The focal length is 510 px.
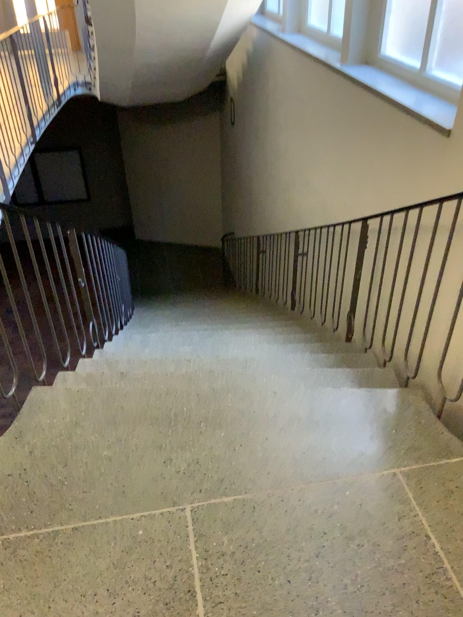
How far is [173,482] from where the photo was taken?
1.73m

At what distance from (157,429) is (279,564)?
26.5 inches

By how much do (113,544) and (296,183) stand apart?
366 centimetres

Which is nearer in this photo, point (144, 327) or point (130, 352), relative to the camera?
point (130, 352)

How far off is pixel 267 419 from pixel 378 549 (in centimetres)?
61

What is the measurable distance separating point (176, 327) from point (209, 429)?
5.68 ft

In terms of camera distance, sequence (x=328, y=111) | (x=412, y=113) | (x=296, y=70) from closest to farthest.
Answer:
(x=412, y=113) < (x=328, y=111) < (x=296, y=70)

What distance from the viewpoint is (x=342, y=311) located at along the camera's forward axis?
3559 millimetres

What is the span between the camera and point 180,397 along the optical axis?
216 centimetres

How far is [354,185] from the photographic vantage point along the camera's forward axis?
352 cm

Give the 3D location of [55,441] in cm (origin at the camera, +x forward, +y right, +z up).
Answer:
(188, -64, -51)

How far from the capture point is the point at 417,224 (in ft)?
7.75

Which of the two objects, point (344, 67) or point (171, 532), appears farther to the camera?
point (344, 67)

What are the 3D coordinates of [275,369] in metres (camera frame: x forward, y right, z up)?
(2.53, 0.22, -0.33)

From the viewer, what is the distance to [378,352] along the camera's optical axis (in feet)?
9.12

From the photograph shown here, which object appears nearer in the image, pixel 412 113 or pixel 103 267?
pixel 412 113

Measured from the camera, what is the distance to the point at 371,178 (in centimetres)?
325

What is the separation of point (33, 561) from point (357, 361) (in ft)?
5.86

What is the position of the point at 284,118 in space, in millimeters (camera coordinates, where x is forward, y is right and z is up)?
(4680, 492, 1672)

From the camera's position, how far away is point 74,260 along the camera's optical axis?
2783 mm

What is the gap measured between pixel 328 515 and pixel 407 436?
0.46 m

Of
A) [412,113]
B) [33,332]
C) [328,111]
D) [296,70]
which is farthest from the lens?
[296,70]

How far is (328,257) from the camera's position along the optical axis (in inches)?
152
